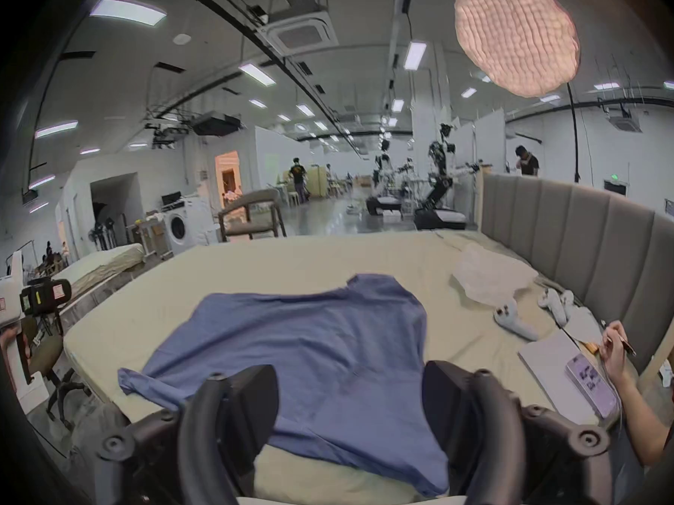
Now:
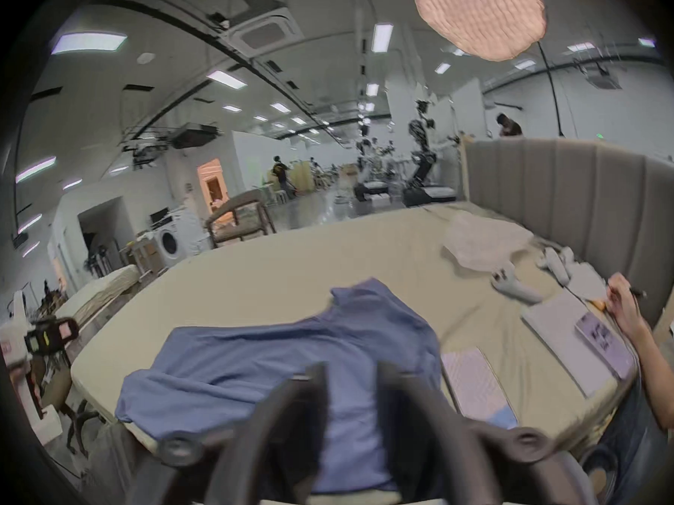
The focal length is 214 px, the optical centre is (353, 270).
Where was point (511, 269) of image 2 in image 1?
[513, 305]
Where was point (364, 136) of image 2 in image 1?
[383, 150]
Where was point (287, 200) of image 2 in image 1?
[298, 203]
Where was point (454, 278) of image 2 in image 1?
[460, 308]
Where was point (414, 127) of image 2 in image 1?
[434, 149]
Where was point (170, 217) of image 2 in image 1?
[182, 202]
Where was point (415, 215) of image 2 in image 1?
[427, 239]
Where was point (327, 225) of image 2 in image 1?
[340, 237]
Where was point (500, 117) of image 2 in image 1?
[519, 148]
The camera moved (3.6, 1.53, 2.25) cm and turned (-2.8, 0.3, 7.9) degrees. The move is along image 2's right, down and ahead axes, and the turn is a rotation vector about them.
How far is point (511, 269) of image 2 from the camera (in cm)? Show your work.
Same point in image 1: (513, 305)
Lens distortion: too large to triangulate
Depth by eye ≈ 39.3 cm
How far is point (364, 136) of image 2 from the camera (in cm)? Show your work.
Same point in image 1: (383, 150)
Lens distortion: too large to triangulate
Depth by eye ≈ 374.4 cm
